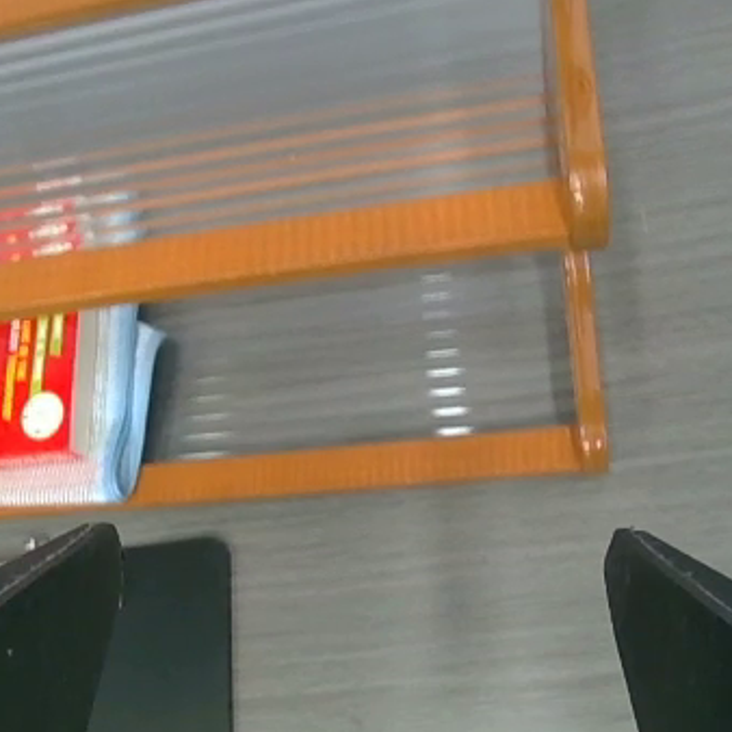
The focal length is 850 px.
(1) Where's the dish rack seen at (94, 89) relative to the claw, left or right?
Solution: left
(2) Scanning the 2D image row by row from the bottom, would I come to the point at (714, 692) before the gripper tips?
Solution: yes
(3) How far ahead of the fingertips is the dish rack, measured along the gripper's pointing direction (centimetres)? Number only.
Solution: 35.9
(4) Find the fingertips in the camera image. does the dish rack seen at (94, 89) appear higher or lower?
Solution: higher
